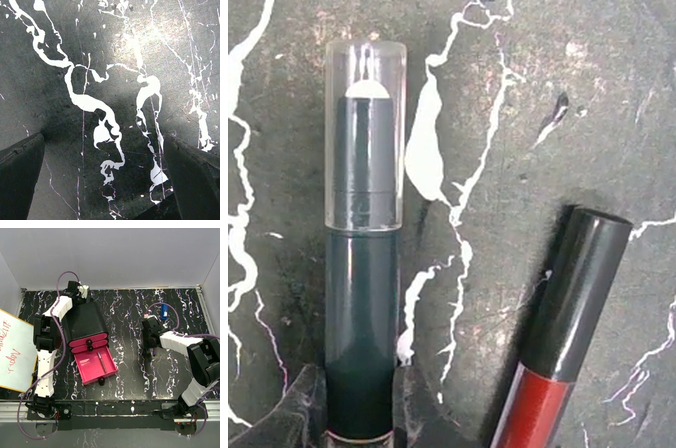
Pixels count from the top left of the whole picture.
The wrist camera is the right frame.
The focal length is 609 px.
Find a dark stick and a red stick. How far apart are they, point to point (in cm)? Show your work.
Dark stick: pixel (363, 287), depth ≈ 12.9 cm
Red stick: pixel (563, 336), depth ≈ 13.9 cm
Difference in the image plane ≈ 4.7 cm
Depth difference = 13.9 - 12.9 = 1.0 cm
Straight-line distance = √(difference in the image plane² + depth difference²) = √(4.7² + 1.0²) = 4.8 cm
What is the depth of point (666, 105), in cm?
13.3
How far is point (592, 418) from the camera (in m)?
0.157
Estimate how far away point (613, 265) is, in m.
0.136
